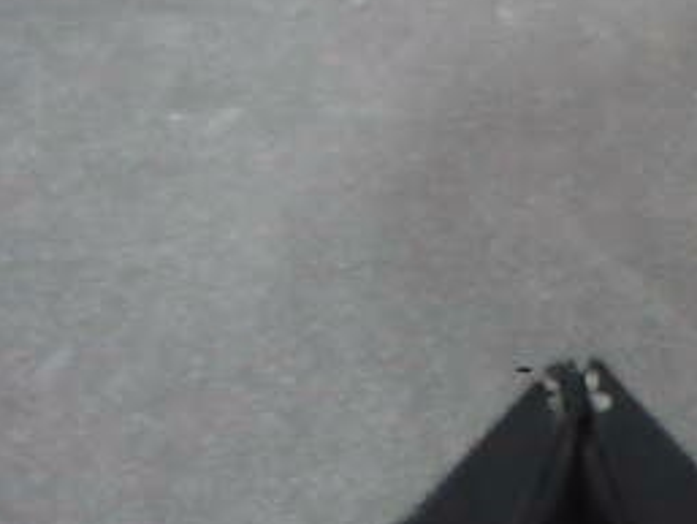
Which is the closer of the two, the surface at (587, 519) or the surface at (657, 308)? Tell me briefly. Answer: The surface at (587, 519), it seems.
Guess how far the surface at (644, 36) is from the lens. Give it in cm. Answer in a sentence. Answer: The depth is 43.8 centimetres.
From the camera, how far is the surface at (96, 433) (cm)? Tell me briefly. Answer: Looks like 31.1 centimetres.
